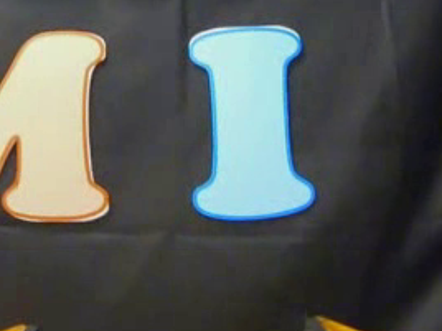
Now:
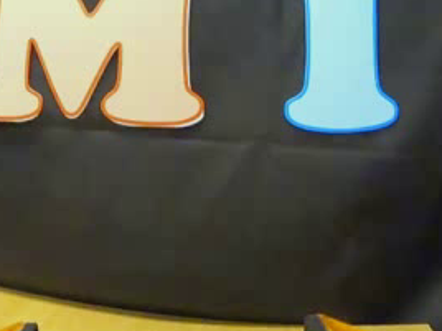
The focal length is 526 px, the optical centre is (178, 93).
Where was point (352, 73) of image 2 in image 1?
[262, 156]
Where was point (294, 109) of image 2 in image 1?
[203, 198]
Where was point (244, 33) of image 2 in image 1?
[148, 120]
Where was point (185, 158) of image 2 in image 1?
[93, 252]
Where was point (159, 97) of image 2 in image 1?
[61, 192]
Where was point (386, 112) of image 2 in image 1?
[302, 195]
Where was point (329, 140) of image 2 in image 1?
[242, 228]
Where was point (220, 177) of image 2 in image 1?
[131, 269]
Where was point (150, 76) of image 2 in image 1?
[51, 170]
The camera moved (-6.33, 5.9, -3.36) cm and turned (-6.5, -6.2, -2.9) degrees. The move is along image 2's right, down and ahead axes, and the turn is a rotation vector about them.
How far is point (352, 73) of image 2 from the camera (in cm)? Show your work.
In image 1: (262, 156)
Lens distortion: too large to triangulate
Depth by eye: about 75.0 cm
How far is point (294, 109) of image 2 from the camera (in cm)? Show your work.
In image 1: (203, 198)
Lens distortion: too large to triangulate
Depth by eye: about 75.7 cm
